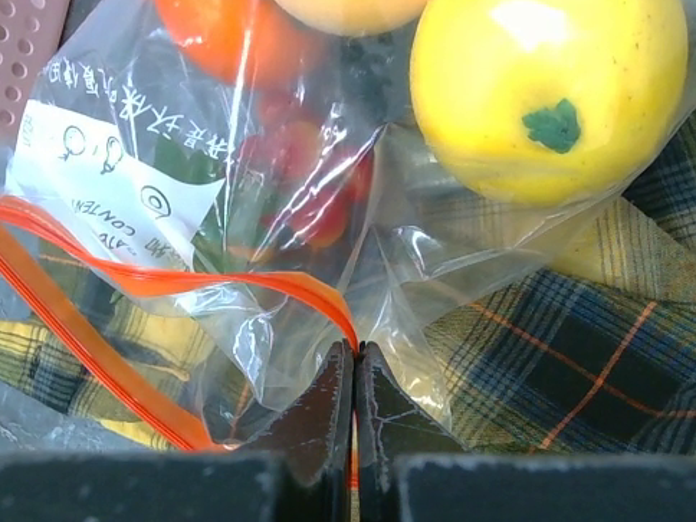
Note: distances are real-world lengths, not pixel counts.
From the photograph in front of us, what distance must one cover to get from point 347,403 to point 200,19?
156 millimetres

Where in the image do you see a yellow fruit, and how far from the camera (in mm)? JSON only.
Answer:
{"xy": [550, 68], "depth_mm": 147}

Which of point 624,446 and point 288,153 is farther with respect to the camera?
point 288,153

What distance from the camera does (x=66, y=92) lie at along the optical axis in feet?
0.657

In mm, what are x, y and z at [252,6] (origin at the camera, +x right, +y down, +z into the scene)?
(-33, -87, 196)

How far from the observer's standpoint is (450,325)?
0.216 metres

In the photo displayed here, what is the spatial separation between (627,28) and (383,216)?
0.098m

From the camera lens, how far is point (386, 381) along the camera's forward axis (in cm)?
11.0

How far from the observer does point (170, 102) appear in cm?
19.3

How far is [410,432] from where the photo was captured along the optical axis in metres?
0.085

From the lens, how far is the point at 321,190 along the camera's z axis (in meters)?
0.197

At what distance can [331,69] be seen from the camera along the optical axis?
201 mm

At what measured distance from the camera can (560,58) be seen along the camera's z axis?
0.477 ft

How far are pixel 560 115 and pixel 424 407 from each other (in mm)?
116

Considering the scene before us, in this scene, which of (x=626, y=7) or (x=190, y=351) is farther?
(x=190, y=351)

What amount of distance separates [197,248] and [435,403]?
10.3cm

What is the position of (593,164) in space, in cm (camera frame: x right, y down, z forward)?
(6.7, -2.6, 15.2)

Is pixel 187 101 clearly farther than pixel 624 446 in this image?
Yes
